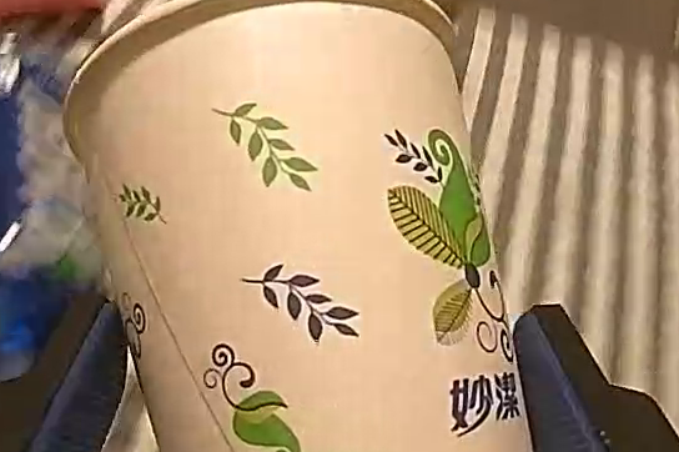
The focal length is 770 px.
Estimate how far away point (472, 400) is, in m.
0.10
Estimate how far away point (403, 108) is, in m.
0.10
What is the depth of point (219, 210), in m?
0.10
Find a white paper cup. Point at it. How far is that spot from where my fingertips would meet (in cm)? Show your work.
Where the fingertips would meet: pixel (328, 326), depth ≈ 12.9 cm
White paper cup: pixel (268, 139), depth ≈ 10.0 cm
Ahead = object depth - fingertip depth = 10.0 - 12.9 = -2.9 cm
Right of the fingertips ≈ -0.8 cm
Down from the fingertips ≈ -3.3 cm
Straight-line distance = √(ahead² + right² + down²) = √((-2.9)² + (-0.8)² + (-3.3)²) = 4.5 cm
